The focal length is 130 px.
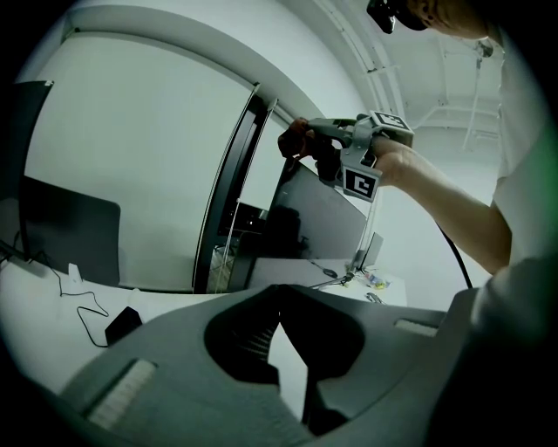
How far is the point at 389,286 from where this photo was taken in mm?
986

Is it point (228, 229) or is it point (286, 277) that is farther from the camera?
point (228, 229)

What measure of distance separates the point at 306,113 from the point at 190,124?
0.679 meters

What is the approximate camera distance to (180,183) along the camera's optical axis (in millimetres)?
446

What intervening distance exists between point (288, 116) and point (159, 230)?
0.944 meters

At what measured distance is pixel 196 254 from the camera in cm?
53.9

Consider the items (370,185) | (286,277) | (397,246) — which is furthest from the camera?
(397,246)

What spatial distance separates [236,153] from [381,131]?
2.171 ft

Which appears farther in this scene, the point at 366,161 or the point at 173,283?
the point at 173,283

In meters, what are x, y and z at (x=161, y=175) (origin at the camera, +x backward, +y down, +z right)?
(-0.391, -0.172, -0.450)

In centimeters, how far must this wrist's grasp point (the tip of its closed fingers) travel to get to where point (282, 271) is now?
24.5

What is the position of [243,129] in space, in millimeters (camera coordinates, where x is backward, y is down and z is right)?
(-631, -504, -195)

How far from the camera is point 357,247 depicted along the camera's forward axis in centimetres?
65.0

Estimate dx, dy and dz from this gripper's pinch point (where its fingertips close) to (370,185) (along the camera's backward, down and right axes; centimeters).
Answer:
(-4.6, -10.1, 11.6)

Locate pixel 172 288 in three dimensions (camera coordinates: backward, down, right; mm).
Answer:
(-478, 320, -503)

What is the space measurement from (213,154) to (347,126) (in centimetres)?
53.0

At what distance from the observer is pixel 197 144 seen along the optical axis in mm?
451

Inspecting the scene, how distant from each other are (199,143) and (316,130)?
49.5 cm

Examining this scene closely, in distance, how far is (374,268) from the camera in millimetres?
1649

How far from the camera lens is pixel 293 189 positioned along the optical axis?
0.955 ft

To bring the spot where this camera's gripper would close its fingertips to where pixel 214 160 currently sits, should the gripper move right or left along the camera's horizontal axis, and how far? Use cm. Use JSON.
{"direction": "left", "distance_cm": 29.1}

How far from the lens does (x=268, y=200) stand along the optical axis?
30.86 inches

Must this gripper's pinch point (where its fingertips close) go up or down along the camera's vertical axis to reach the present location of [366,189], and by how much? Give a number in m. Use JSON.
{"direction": "up", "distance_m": 0.099}

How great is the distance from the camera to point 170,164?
40.4 centimetres

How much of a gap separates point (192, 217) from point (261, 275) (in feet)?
1.342

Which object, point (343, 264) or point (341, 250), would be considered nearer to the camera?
point (341, 250)

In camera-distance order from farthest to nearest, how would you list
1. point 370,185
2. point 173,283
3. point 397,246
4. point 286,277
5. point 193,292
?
point 397,246, point 193,292, point 173,283, point 286,277, point 370,185
